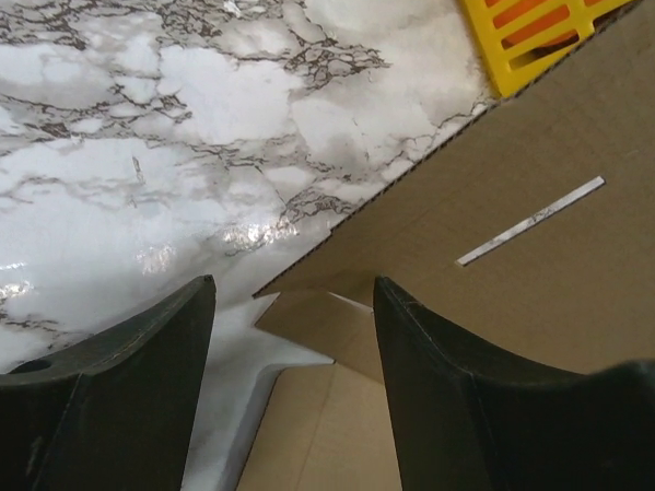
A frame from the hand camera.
<question>Does the yellow basket located at (x=513, y=63) appear somewhere other than left of the photo's centre?</question>
<answer>yes</answer>
<question>Suppose a robot drags the box located at (x=521, y=231) a little to the right. Relative to the image, is that away from the centre or toward the centre?</question>
<answer>away from the centre</answer>
